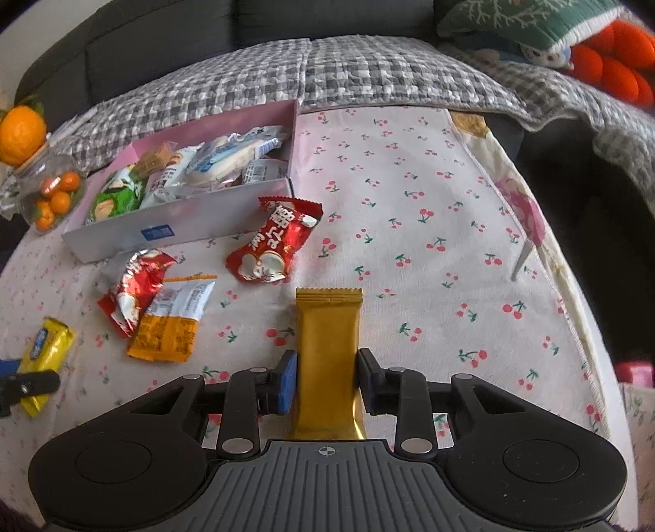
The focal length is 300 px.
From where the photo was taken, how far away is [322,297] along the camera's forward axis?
134mm

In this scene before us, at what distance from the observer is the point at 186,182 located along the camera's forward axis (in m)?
0.217

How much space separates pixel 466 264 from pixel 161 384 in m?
0.214

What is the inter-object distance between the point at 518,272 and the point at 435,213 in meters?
0.081

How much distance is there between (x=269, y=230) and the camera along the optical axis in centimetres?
19.6

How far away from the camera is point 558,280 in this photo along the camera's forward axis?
6.93 inches

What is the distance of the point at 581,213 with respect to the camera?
15.32 inches

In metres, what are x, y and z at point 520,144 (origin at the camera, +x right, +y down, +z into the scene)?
(0.293, -0.210, 0.363)

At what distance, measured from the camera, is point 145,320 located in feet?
0.574

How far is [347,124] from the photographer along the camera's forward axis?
1.122ft

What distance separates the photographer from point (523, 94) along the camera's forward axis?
341 millimetres

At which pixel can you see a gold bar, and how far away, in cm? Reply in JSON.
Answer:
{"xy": [329, 323], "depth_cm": 13.1}

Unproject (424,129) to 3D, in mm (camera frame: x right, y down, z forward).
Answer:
(116, -184, 322)

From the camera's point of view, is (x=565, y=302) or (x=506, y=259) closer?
(x=565, y=302)

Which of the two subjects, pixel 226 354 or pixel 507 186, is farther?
pixel 507 186

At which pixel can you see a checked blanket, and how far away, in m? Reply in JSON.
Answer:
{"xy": [368, 69], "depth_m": 0.345}

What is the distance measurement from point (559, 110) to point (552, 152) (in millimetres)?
76

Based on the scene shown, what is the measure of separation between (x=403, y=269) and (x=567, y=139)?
0.408 m

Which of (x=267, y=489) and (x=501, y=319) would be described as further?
(x=501, y=319)
